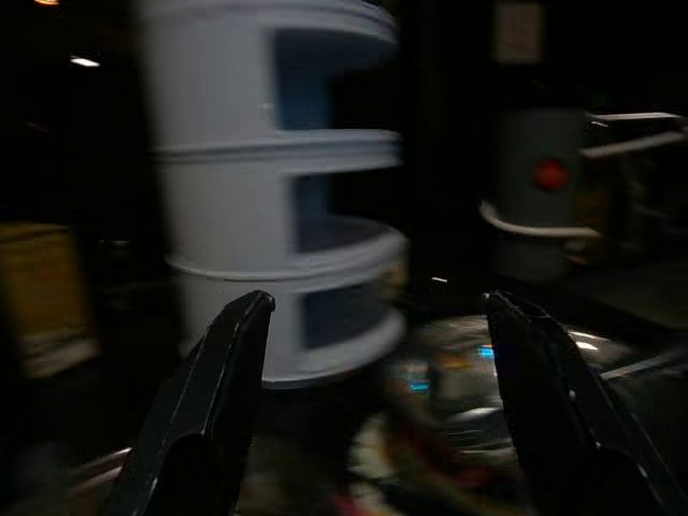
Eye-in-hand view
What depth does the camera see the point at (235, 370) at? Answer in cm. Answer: 7.6 cm
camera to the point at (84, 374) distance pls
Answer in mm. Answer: 427 mm
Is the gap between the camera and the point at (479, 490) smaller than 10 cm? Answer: no
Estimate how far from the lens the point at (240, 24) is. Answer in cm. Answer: 32.8 cm
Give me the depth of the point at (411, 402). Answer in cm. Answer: 26.2 cm
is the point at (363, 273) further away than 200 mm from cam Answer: yes
